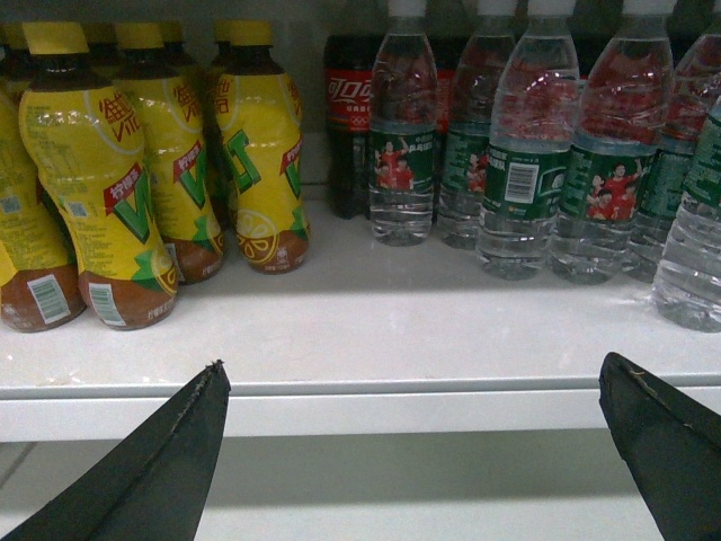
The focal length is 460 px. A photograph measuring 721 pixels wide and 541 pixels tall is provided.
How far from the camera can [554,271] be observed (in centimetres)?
41.0

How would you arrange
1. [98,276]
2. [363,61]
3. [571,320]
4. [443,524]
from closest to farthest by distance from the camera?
[98,276]
[571,320]
[363,61]
[443,524]

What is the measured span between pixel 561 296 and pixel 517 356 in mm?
97

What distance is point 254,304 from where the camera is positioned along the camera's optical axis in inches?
14.68

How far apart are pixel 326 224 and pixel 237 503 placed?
1.057ft

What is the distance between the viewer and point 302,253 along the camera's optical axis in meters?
0.415

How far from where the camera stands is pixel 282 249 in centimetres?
39.4

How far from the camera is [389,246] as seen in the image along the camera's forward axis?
0.466m

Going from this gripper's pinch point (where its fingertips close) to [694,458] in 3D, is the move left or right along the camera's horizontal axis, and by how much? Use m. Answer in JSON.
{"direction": "right", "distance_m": 0.046}

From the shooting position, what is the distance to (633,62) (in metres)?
0.312

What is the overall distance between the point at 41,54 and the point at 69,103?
2.8cm

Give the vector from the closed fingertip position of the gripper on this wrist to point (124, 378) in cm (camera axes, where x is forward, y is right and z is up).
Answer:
(19.7, -17.2, -4.0)

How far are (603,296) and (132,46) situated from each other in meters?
0.409

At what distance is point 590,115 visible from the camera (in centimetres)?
33.6

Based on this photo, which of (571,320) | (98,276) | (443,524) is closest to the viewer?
(98,276)

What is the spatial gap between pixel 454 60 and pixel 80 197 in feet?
1.058

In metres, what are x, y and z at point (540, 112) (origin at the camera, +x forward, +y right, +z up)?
(0.334, 0.126, 0.129)

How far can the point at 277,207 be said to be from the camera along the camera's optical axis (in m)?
0.379

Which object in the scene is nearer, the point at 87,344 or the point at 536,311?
the point at 87,344

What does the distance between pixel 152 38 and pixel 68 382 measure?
0.791 feet

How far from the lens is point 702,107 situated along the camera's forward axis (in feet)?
1.063

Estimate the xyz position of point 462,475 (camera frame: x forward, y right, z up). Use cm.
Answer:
(52.2, 10.6, -22.2)

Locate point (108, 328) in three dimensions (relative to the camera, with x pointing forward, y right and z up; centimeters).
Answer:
(34.2, -20.0, -3.4)

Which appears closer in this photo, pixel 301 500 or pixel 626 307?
pixel 626 307

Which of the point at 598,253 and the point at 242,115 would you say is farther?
the point at 598,253

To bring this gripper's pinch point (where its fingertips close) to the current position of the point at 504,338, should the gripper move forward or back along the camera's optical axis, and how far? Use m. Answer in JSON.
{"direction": "forward", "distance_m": 0.236}

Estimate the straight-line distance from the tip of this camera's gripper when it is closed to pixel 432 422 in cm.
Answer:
21.3
